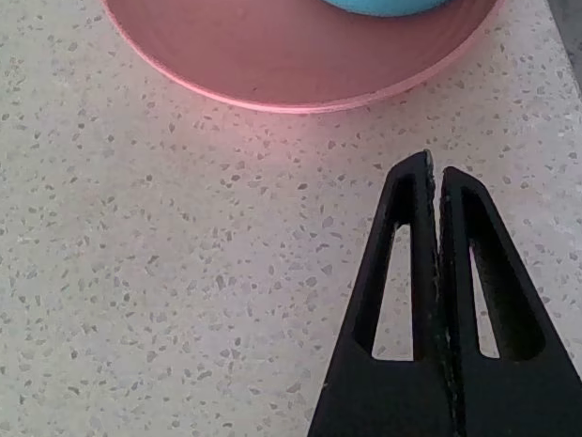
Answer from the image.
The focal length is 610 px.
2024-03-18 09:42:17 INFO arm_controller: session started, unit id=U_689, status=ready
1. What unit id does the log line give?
U_689
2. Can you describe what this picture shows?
A black gripper is held over a pale speckled surface, with part of a pink dish holding something blue at the top.
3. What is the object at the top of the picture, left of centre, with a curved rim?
It is a round pink dish, like a plate or shallow bowl, that is partly out of view.
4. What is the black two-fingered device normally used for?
It is used for gripping and picking up objects.
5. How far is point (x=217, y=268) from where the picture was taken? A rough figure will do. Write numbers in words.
two hundred seventy-two millimetres
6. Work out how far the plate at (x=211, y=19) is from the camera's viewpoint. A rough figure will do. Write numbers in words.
two hundred ninety-seven millimetres
